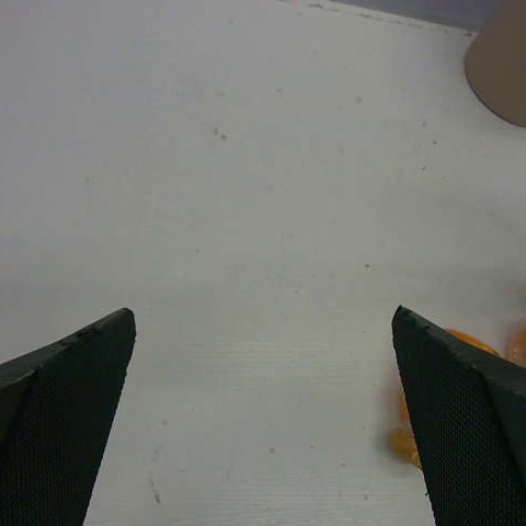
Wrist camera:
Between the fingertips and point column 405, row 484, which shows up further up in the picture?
the fingertips
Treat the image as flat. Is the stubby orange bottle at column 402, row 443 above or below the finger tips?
below
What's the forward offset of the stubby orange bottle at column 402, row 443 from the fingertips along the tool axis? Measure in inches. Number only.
2.0
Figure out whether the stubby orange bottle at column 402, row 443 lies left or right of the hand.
right
